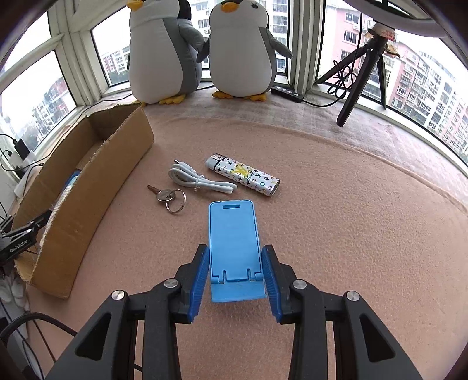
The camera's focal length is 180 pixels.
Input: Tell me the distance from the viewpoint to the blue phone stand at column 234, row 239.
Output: It's about 12.3 centimeters away.
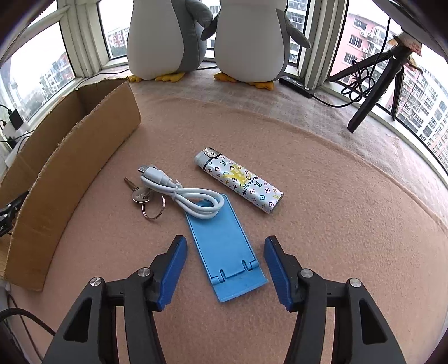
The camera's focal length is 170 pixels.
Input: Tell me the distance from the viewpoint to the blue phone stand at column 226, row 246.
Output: It's about 11.8 centimeters away.
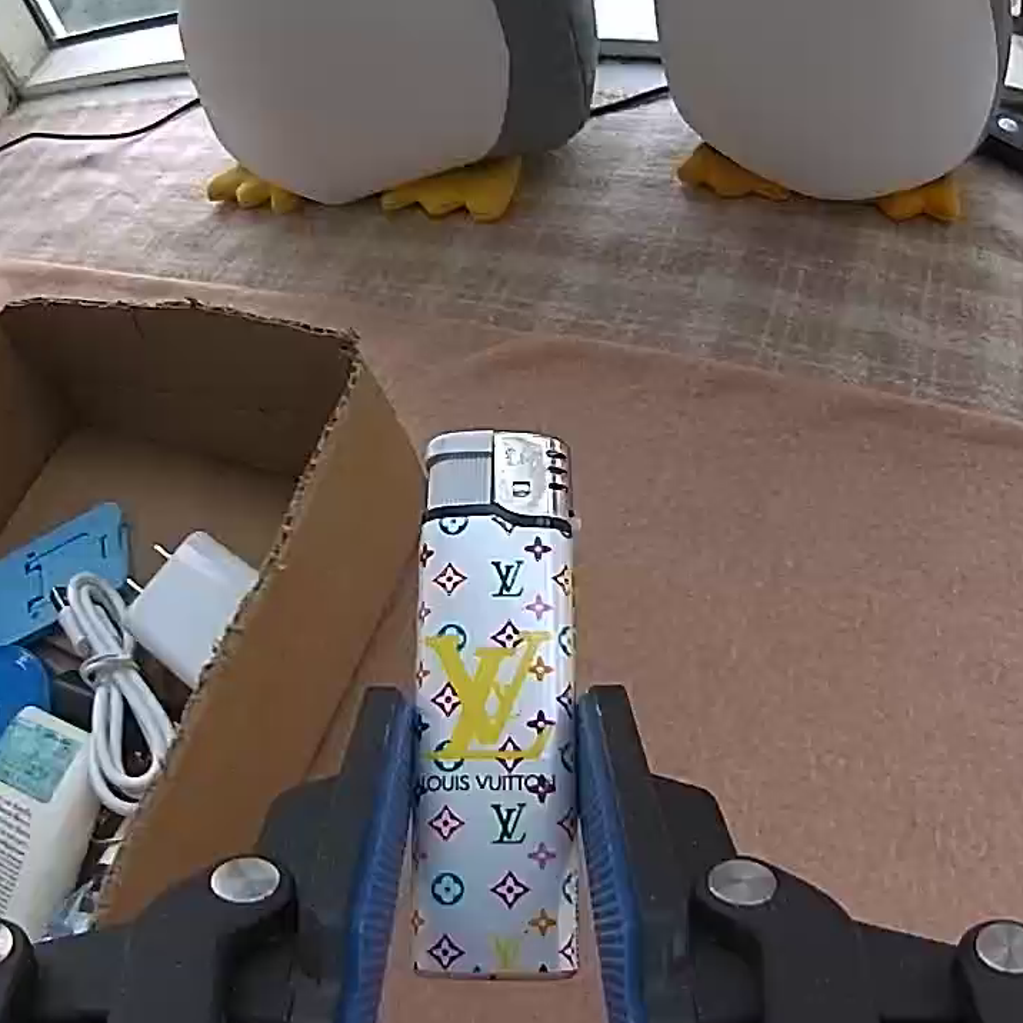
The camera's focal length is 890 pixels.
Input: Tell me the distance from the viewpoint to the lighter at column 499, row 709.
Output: It's about 11.1 centimeters away.
